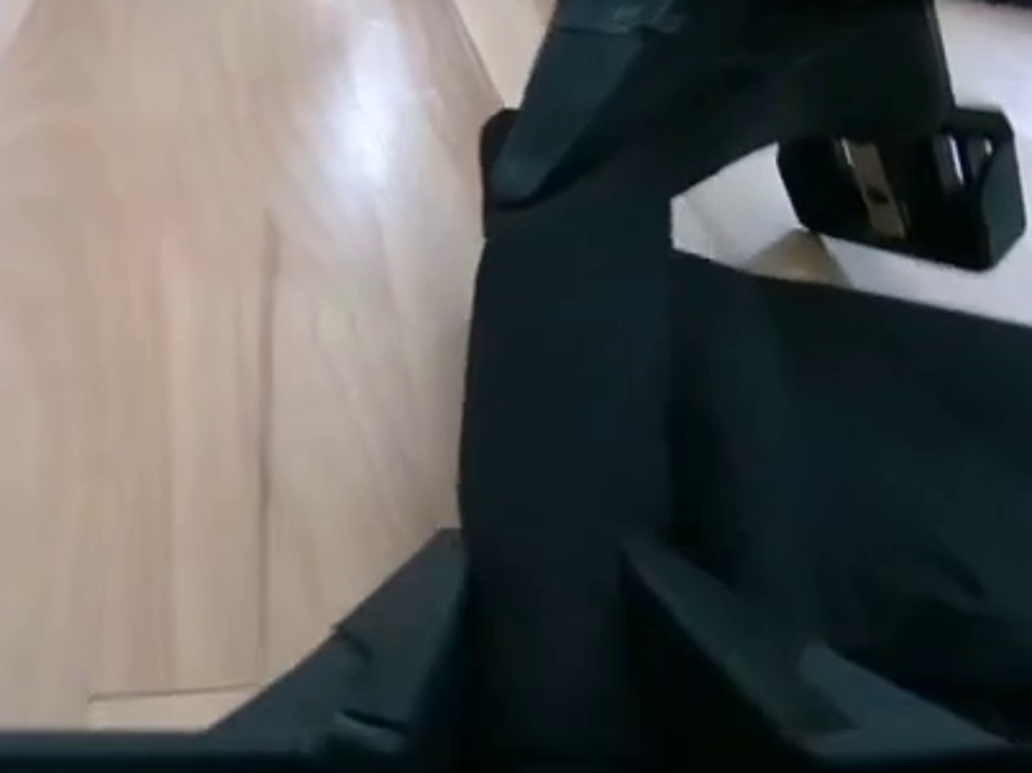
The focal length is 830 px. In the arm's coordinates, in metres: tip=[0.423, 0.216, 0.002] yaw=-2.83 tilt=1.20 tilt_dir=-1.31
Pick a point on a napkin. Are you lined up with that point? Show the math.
Napkin: at (556, 505)
Going straight down, the gripper lands at: (544, 557)
Gap right in the picture ~ 0.000 m
Gap up in the picture ~ 0.002 m
Picture right, in the arm's axes = (cos(yaw), sin(yaw)) = (cos(-2.83), sin(-2.83)) = (-0.952, -0.307)
Picture up, in the arm's axes = (-sin(yaw), cos(yaw)) = (0.307, -0.952)
Move = gap right * picture right + gap up * picture up = 0.000 * (-0.952, -0.307) + 0.002 * (0.307, -0.952) = (0.001, -0.002) m
New position = tip + move = (0.423, 0.216) + (0.001, -0.002) = (0.424, 0.214) m
Length of the move = sqrt(0.001**2 + (-0.002)**2) = 0.002 m
Lined up (within 0.02 m)? 0.002 < 0.02, so yes
